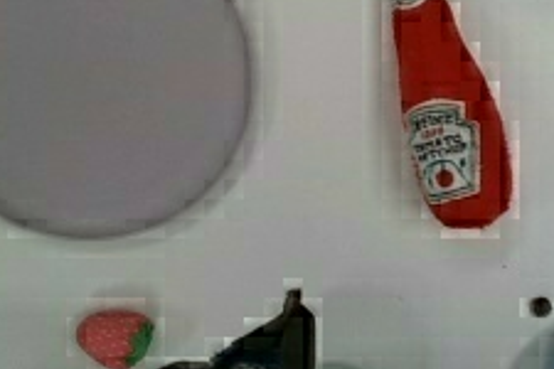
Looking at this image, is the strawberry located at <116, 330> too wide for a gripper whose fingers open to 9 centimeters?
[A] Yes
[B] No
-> [B]
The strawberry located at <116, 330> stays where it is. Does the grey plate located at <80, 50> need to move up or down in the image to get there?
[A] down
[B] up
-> [A]
